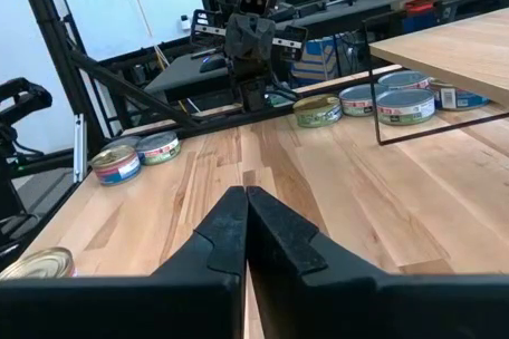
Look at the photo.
With x counting up from the image's left edge, would assigning the gold-lidded can at [317, 109]'s x to the green-labelled can at [406, 106] by mistake give an x that is too small or too large?
=> too small
Along the image's horizontal, which way should someone push the green-labelled can at [406, 106] to move it toward the gold-lidded can at [317, 109], left or right?
=> left
